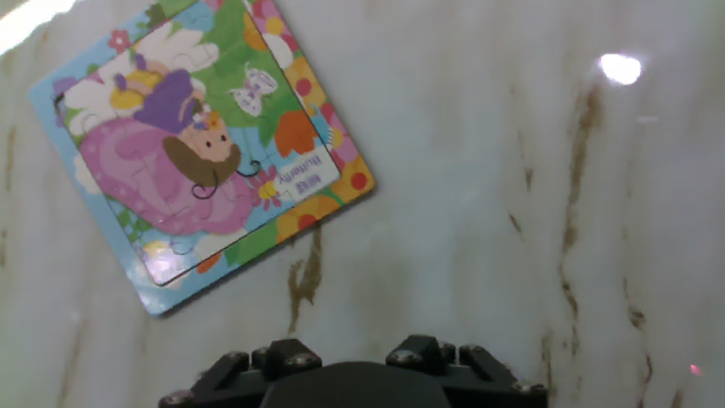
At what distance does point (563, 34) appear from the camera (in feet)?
0.859

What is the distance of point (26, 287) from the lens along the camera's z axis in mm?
311

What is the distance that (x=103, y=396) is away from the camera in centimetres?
30.9

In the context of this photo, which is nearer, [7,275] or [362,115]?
[362,115]

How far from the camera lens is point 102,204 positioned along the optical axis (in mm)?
297

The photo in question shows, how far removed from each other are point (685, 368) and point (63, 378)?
0.341 m

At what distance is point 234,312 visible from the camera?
0.970ft

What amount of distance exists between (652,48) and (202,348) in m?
0.282

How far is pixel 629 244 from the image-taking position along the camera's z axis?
0.265m

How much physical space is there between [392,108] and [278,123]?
2.41 inches

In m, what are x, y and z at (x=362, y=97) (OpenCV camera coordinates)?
(0.000, -0.056, 0.277)

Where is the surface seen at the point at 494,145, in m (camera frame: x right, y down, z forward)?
(0.068, -0.030, 0.270)

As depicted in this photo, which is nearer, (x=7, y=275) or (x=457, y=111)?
(x=457, y=111)

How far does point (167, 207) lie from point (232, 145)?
2.00 inches

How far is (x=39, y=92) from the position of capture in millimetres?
298

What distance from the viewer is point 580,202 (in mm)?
266

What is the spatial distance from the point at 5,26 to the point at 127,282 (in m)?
0.163

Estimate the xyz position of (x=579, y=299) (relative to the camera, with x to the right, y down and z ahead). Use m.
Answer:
(0.111, 0.049, 0.270)

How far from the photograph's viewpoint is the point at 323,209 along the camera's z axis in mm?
281

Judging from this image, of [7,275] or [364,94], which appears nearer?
[364,94]

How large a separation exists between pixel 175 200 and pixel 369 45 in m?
0.135
